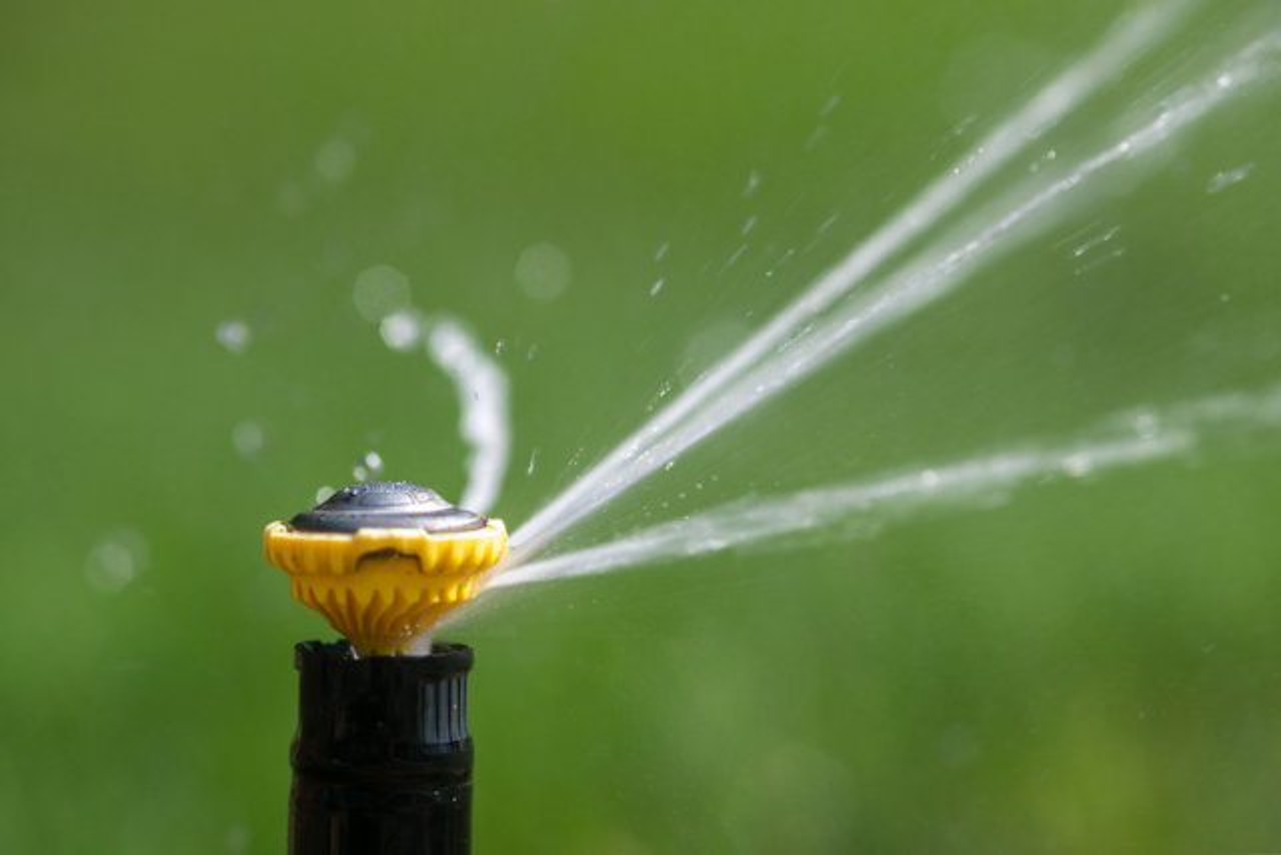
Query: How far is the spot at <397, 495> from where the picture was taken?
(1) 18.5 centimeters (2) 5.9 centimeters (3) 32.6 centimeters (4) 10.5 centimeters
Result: (3)
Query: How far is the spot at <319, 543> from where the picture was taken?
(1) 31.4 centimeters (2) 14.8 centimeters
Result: (1)
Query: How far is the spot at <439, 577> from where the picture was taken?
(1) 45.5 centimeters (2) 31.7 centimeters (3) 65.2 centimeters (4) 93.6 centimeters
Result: (2)
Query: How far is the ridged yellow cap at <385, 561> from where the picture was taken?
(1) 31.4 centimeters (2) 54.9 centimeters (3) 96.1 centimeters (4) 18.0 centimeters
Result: (1)
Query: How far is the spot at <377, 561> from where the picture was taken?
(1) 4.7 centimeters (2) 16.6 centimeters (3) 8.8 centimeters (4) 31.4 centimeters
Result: (4)
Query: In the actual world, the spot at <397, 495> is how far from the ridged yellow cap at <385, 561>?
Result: 1.4 centimeters
